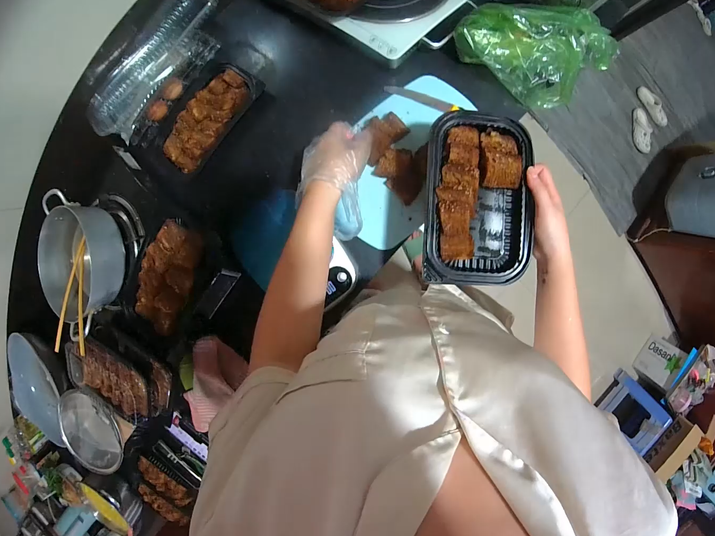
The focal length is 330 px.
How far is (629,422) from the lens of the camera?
1373 mm

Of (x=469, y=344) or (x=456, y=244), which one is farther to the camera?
(x=456, y=244)

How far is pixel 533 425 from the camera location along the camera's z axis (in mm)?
182

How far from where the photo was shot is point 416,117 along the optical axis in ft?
1.564

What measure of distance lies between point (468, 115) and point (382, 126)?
14.0 cm

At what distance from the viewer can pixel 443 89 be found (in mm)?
465

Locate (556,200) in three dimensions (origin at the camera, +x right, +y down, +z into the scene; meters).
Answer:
(0.246, -0.089, 0.347)

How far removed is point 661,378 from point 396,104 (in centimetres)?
181.1

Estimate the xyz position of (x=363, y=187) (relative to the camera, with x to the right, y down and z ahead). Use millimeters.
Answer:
(8, -128, 509)

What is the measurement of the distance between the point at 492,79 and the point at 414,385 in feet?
1.705

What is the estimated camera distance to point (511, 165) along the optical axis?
35.1cm

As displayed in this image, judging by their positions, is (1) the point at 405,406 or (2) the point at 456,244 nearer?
(1) the point at 405,406

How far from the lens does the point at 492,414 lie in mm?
204

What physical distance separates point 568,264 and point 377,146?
31.6cm

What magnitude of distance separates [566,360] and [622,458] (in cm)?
22.1

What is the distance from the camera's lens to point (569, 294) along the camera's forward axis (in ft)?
1.141

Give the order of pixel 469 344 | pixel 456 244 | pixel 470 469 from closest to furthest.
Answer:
pixel 470 469 < pixel 469 344 < pixel 456 244

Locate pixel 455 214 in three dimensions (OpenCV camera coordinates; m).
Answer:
(0.115, -0.065, 0.375)

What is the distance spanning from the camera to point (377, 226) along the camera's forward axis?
0.512 meters

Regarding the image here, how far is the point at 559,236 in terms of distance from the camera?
343 mm

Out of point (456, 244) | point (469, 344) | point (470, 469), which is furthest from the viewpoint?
point (456, 244)

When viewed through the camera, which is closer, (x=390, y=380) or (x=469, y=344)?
(x=390, y=380)

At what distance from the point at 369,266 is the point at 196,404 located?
0.454 m
